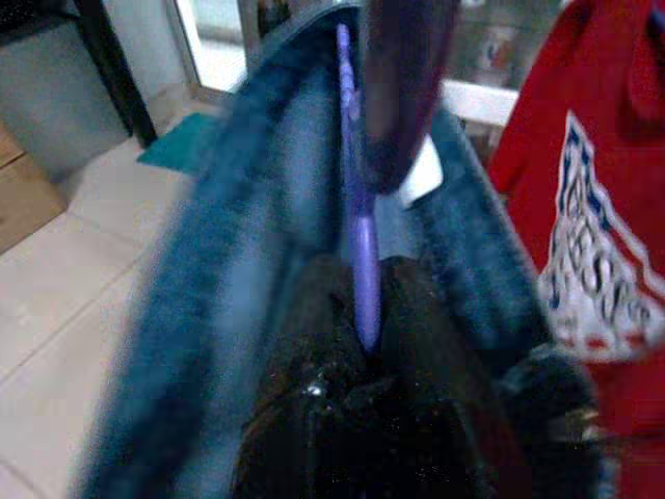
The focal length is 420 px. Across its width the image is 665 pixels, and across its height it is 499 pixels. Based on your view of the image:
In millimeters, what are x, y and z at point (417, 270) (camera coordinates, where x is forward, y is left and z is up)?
(83, -17, -5)

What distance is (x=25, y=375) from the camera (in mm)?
987

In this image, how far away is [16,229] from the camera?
4.051ft

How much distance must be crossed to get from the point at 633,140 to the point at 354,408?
0.30 meters

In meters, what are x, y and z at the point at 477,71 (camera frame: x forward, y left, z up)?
(0.750, -0.260, 0.309)

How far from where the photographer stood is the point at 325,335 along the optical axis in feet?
0.22

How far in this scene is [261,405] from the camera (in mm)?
62

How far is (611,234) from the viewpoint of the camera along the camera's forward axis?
0.988 feet

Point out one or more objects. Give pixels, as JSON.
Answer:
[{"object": "purple hanger", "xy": [358, 208]}]

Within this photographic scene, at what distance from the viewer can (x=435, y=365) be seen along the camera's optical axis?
62 millimetres

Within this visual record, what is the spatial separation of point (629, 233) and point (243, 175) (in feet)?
0.85

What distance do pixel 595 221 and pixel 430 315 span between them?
30.7 centimetres

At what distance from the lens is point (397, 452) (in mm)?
61

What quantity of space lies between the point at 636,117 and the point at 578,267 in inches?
4.86

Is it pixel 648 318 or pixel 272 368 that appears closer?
pixel 272 368

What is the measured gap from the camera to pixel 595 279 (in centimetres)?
32.4

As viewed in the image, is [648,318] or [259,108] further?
[648,318]
